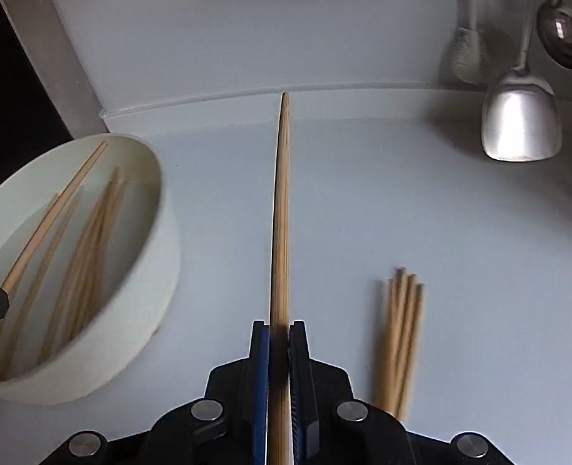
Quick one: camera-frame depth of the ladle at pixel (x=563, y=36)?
The camera is 0.255 metres from the ladle at pixel (x=563, y=36).
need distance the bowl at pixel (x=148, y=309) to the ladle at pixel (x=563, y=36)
They're about 0.432 metres apart.
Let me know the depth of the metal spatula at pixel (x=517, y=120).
The camera is 0.315 metres from the metal spatula at pixel (x=517, y=120).
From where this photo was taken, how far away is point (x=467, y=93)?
Estimated at 0.385 metres.
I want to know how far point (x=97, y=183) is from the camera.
I'd estimate 0.400 metres.
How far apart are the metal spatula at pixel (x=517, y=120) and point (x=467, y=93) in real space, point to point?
That's roughly 0.087 metres.
